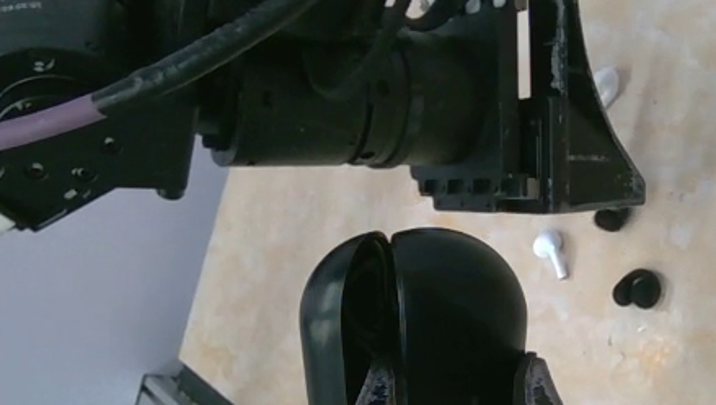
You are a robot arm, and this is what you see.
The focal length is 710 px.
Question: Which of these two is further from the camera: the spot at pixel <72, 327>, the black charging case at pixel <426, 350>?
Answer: the spot at pixel <72, 327>

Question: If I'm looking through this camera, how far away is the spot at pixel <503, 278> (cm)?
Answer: 13 centimeters

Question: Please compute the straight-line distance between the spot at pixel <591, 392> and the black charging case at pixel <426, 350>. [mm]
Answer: 287 millimeters

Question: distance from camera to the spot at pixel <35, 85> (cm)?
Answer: 23 centimeters

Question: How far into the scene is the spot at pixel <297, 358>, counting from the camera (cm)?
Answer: 62 centimeters

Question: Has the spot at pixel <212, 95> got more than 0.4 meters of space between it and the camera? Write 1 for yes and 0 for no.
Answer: 0

